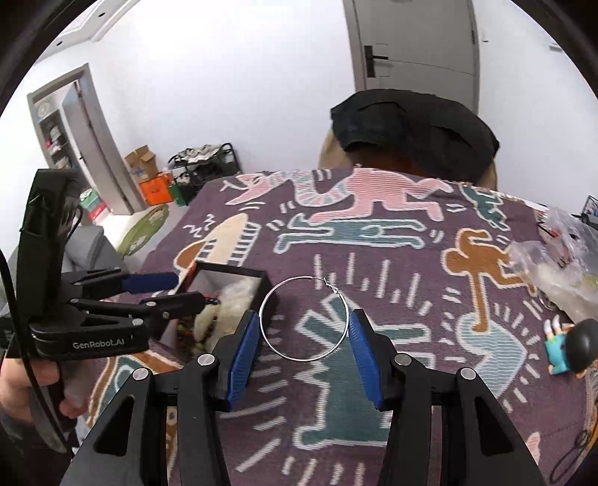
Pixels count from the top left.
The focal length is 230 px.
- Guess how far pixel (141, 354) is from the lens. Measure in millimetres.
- 240 mm
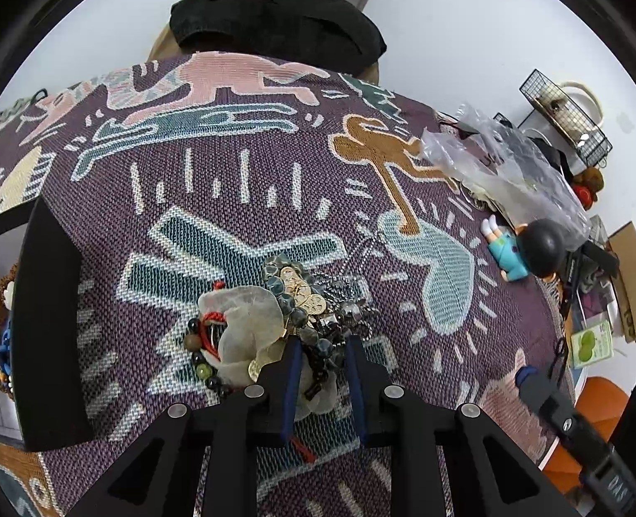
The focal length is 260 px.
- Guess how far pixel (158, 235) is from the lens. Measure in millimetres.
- 138 mm
